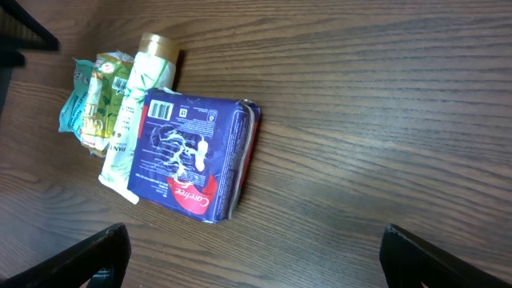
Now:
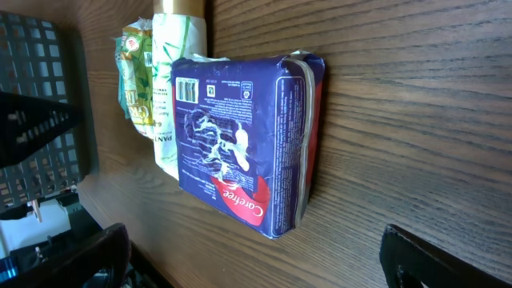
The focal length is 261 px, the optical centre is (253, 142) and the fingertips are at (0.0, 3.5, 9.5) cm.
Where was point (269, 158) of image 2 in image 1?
[221, 161]
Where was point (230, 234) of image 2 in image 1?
[157, 245]
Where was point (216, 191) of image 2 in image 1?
[168, 189]
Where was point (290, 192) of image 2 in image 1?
[230, 189]
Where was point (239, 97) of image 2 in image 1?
[205, 119]
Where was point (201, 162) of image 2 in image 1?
[160, 165]
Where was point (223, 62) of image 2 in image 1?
[193, 96]
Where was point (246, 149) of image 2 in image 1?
[205, 154]
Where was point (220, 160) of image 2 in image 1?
[179, 163]
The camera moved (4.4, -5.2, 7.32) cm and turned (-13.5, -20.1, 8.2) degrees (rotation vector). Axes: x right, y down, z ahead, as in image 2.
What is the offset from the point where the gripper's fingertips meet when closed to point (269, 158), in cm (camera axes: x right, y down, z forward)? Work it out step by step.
Match in image 1: (221, 161)
Lens distortion: small
Corrected for the turn = (221, 161) rotated by (13.5, 20.1, -8.2) degrees = (313, 96)
Shift in y = 96 − 158 = -62 px
Pixels from centre = 96 − 142 = -46 px
Depth = (focal length × move down − pixels from centre × move ahead) / shift = (261 × (-5.2) − (-46) × 7.32) / (-62) = (-1357.2 − (-336.72)) / (-62) = -1020.48 / (-62) = 16.5 cm
Right of the camera = (x − centre x) × depth / focal length = (269 − 253) × 16.5 / 261 = 1.0 cm
Down from the camera = (y − centre y) × depth / focal length = (158 − 142) × 16.5 / 261 = 1.0 cm
Offset = (right, down, depth) − fingertips = (1.0, 1.0, 16.5) − (0.0, 3.5, 9.5) = (1.0, -2.5, 7.0) cm
Between the fingers? no
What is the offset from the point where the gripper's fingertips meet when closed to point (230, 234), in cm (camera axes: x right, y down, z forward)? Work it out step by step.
Match in image 1: (157, 245)
Lens distortion: small
Corrected for the turn = (157, 245) rotated by (13.5, 20.1, -8.2) degrees = (265, 180)
Shift in y = 180 − 234 = -54 px
Pixels from centre = 180 − 142 = 38 px
Depth = (focal length × move down − pixels from centre × move ahead) / shift = (261 × (-5.2) − 38 × 7.32) / (-54) = (-1357.2 − 278.16) / (-54) = -1635.36 / (-54) = 30.3 cm
Right of the camera = (x − centre x) × depth / focal length = (230 − 253) × 30.3 / 261 = -2.7 cm
Down from the camera = (y − centre y) × depth / focal length = (234 − 142) × 30.3 / 261 = 10.7 cm
Offset = (right, down, depth) − fingertips = (-2.7, 10.7, 30.3) − (0.0, 3.5, 9.5) = (-2.7, 7.2, 20.8) cm
Between the fingers? no
